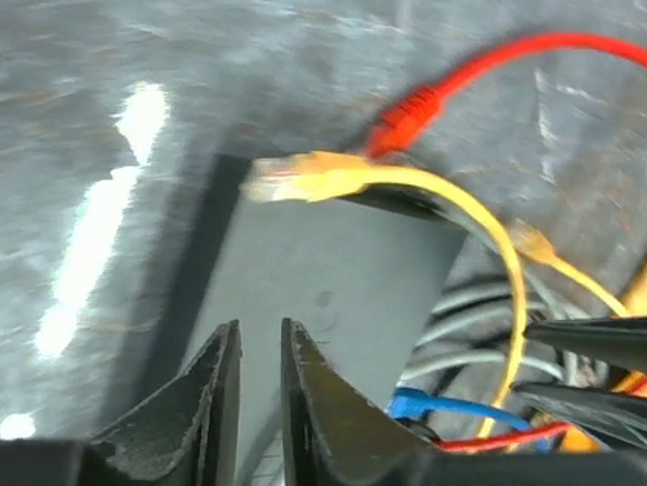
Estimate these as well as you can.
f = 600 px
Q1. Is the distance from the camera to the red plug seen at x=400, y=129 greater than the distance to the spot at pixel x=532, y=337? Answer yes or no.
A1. no

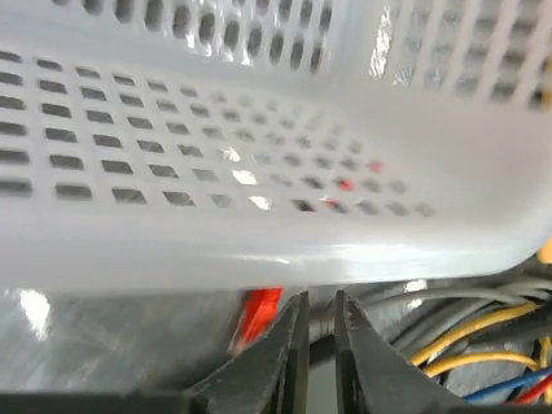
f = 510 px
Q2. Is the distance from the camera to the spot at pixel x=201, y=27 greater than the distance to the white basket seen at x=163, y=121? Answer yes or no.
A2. yes

